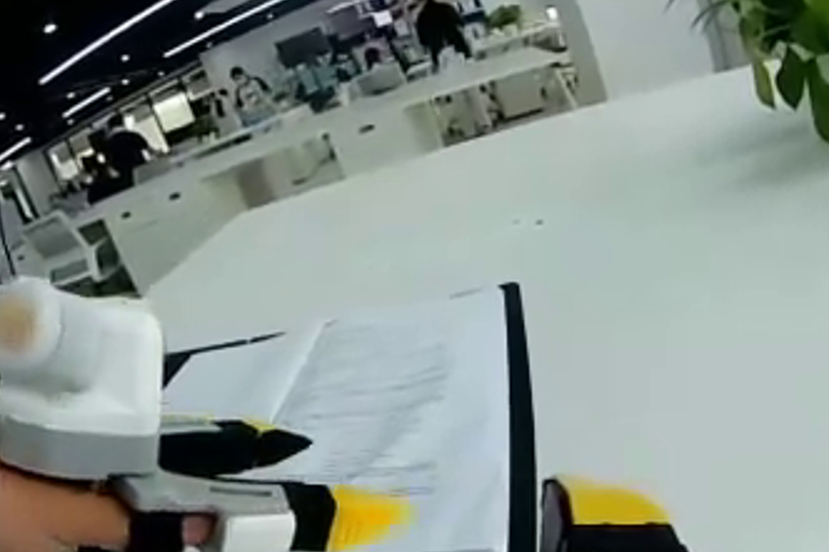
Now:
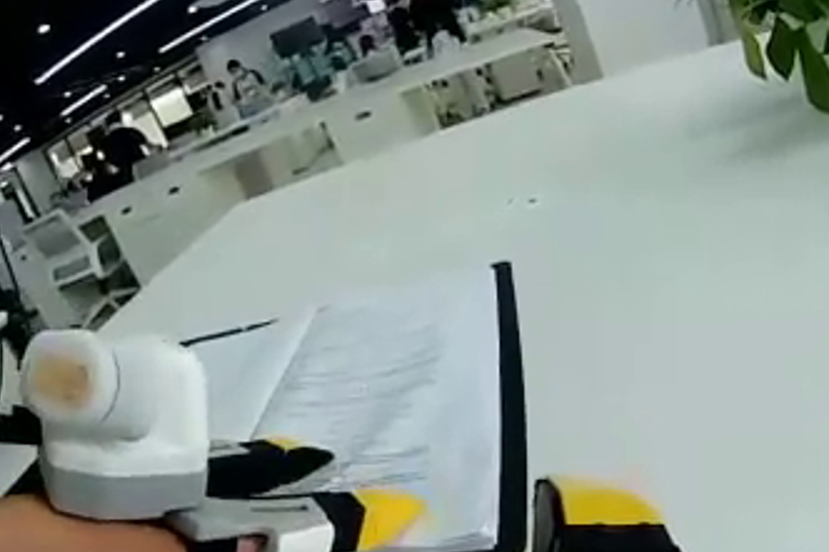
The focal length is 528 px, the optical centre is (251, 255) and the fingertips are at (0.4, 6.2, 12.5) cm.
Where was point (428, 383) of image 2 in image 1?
[436, 399]
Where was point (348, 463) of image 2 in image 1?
[354, 474]
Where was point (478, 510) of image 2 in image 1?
[487, 527]
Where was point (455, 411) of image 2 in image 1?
[463, 427]
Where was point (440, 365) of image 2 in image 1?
[449, 382]
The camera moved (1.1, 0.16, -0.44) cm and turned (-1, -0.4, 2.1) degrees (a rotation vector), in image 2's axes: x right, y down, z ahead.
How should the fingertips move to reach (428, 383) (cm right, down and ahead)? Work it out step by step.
Match in image 1: (436, 399)
Lens distortion: too large to triangulate
Depth ~ 34.5 cm
Right of the camera ~ 12.3 cm
Down from the camera ~ 8.9 cm
From the fingertips = (right, down, depth) - fingertips = (12.3, 8.9, 34.5) - (0.4, 6.2, 12.5) = (11.9, 2.7, 22.0) cm
Between the fingers? no
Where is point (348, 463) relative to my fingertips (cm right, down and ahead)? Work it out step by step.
Match in image 1: (354, 474)
Lens distortion: too large to triangulate
Depth ~ 30.8 cm
Right of the camera ~ 6.1 cm
Down from the camera ~ 13.0 cm
From the fingertips = (right, down, depth) - fingertips = (6.1, 13.0, 30.8) - (0.4, 6.2, 12.5) = (5.7, 6.8, 18.3) cm
Between the fingers? no
